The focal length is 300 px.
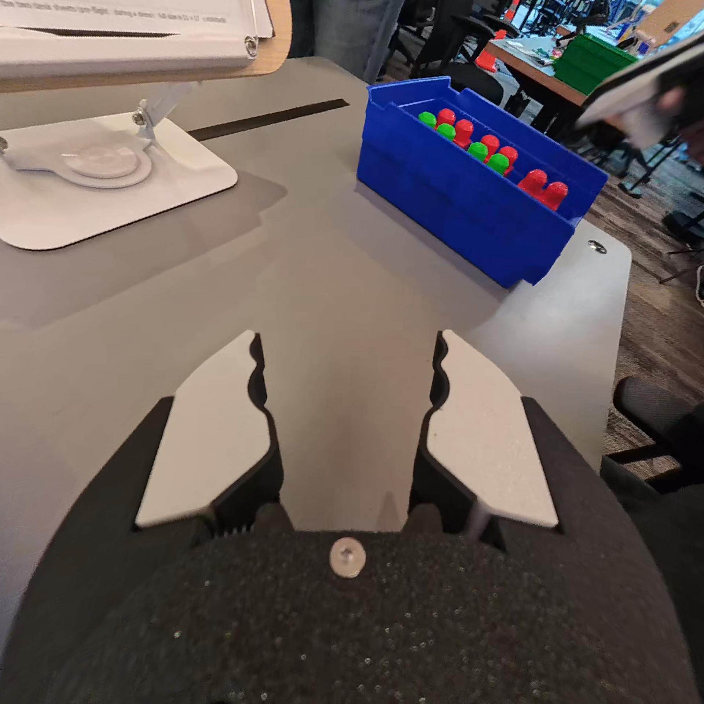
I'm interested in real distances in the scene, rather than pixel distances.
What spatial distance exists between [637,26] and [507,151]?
2311mm

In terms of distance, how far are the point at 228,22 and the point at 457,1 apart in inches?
85.44

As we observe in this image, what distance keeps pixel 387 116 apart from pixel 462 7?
2133mm

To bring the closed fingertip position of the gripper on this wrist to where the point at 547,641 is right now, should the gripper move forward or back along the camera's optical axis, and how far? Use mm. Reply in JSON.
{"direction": "back", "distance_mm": 103}

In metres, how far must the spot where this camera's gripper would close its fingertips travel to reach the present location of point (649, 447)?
0.79

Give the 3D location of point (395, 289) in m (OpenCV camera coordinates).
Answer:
(0.048, -0.070, 0.331)

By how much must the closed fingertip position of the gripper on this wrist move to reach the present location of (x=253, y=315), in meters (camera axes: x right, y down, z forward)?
(-0.088, -0.023, 0.121)

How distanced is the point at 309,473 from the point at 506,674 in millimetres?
185

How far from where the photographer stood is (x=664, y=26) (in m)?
1.52

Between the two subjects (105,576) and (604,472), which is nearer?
(105,576)

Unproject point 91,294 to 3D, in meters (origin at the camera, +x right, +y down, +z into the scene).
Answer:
(-0.208, -0.046, 0.235)

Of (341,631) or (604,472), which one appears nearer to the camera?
(341,631)

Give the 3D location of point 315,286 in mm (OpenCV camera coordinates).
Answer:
(-38, -66, 301)

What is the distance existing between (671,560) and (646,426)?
0.750ft

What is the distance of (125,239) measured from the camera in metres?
0.27

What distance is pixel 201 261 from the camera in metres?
0.28

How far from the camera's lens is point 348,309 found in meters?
0.30

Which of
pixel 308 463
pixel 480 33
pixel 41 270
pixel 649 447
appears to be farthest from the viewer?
pixel 480 33

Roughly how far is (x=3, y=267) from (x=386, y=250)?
0.34 m

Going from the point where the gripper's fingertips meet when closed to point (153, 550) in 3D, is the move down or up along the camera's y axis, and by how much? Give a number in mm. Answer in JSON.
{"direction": "down", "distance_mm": 45}

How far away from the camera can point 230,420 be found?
80 mm

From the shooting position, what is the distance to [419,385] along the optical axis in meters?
0.27

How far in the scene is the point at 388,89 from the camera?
0.37 meters

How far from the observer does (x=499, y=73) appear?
12.842ft

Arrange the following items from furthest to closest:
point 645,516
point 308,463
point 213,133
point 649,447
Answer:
point 649,447 → point 213,133 → point 645,516 → point 308,463

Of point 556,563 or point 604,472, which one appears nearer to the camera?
point 556,563

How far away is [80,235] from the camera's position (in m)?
0.26
